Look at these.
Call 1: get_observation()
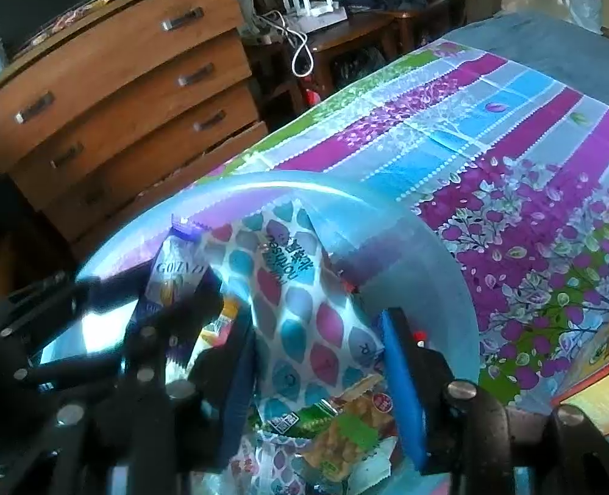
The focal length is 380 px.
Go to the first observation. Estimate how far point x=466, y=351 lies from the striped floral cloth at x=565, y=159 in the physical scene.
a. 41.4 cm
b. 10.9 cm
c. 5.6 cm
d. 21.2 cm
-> a.
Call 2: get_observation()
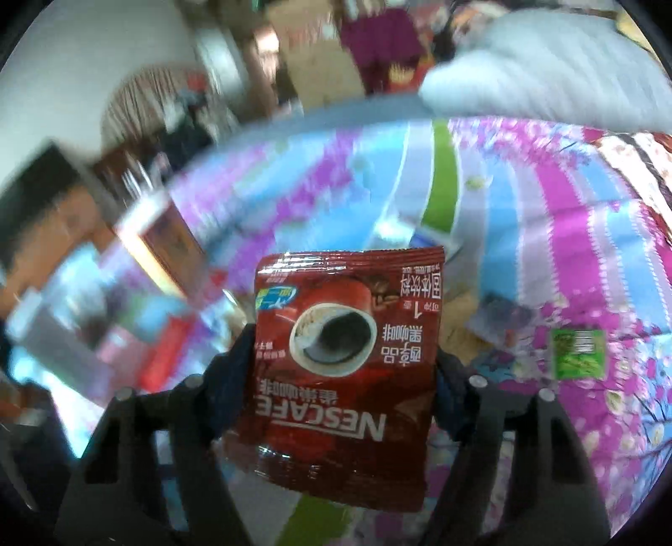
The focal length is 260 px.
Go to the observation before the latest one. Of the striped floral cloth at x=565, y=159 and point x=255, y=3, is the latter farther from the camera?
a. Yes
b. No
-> a.
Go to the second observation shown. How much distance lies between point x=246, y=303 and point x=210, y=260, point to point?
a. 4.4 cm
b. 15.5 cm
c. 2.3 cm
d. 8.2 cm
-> b.
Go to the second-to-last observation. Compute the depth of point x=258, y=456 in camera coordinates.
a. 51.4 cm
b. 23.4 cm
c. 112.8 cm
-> b.
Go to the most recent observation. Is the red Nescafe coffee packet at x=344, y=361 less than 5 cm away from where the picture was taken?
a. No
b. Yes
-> a.
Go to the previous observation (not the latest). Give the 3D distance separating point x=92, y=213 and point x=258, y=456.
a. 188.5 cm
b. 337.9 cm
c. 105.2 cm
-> c.
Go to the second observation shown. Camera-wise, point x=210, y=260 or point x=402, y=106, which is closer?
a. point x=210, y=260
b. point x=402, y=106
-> a.
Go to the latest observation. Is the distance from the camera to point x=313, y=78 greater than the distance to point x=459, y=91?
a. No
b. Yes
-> b.
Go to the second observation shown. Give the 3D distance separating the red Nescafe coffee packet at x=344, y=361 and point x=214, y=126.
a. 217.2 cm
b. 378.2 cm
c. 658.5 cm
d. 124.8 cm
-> a.
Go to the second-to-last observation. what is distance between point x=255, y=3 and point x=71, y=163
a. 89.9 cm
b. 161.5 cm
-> a.
